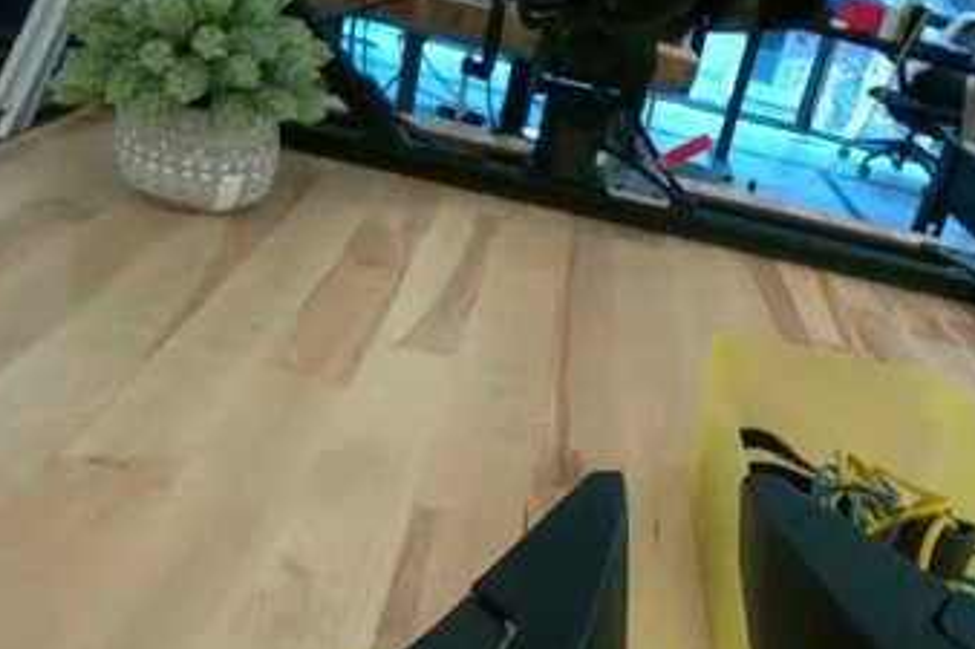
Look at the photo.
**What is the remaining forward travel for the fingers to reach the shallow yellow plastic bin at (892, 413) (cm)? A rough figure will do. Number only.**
31

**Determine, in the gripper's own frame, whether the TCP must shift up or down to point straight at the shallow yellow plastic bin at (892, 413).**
down

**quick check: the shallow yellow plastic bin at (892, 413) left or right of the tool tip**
right

